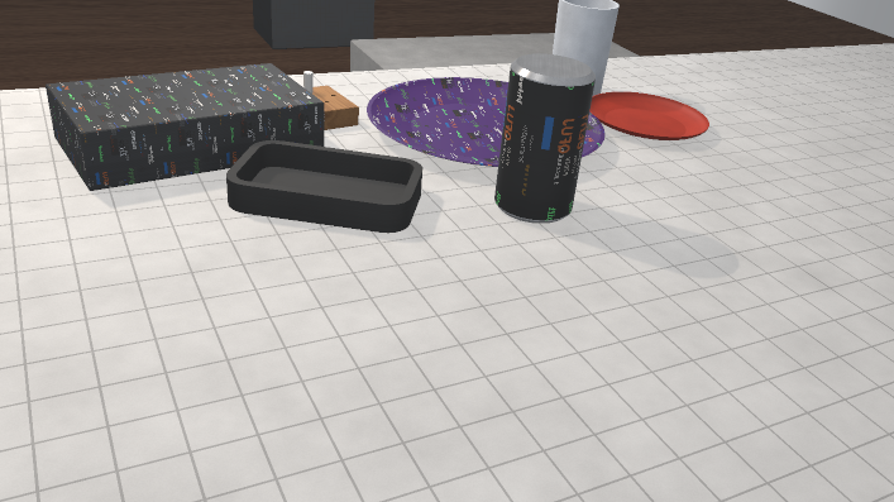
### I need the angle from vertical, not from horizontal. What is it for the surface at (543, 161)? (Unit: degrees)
0 deg.

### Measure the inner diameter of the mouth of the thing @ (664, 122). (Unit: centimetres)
13.2 cm.

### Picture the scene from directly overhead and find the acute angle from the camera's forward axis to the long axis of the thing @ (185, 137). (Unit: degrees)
54 deg.

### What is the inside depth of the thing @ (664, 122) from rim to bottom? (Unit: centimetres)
1.2 cm.

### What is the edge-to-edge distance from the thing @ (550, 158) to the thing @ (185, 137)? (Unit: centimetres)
16.5 cm.

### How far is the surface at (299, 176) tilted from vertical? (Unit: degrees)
89 deg.

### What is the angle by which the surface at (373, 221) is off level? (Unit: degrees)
90 deg.

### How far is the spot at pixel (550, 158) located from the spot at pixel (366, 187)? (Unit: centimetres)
15.8 cm.

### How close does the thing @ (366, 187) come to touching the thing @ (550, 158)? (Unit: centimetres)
6.1 cm.

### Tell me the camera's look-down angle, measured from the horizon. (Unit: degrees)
30 deg.

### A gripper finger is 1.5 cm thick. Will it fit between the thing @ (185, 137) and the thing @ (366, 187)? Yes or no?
No.

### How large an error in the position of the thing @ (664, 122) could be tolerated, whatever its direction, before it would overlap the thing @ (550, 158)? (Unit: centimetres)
16.5 cm.

